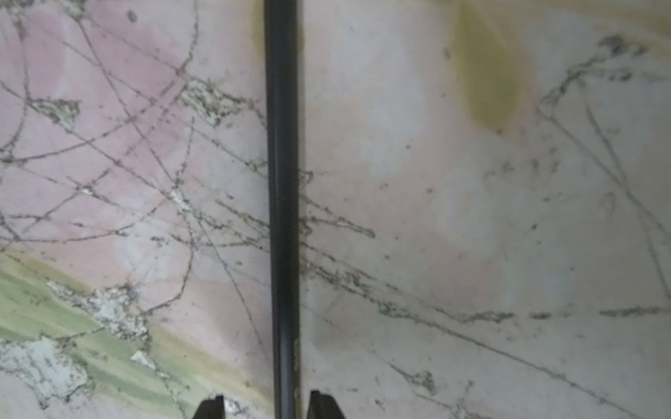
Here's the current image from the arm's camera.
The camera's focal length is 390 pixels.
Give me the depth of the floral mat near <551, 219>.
Approximately 11.0 cm.

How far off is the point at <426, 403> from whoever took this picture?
Approximately 12.3 cm.

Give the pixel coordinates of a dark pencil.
<282, 161>

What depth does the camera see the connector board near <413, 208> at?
Not visible.

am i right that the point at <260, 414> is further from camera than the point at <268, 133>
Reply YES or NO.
YES.

